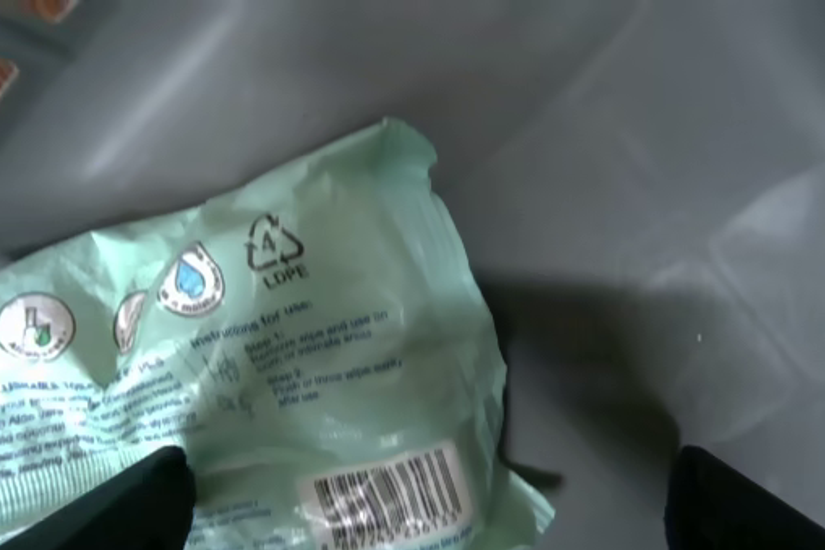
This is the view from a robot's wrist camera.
Prompt: Say the move that gets the fingers lined up with the green packet.
Response: Left by 2.5cm, up by 2.7cm.

Prompt: From fingertips to the white label at [391, 502], what's the distance?
Response: 0.8cm.

Prompt: Please estimate how far the green packet lies ahead of the gripper tips along its pointing axis.
Response: 0.8cm.

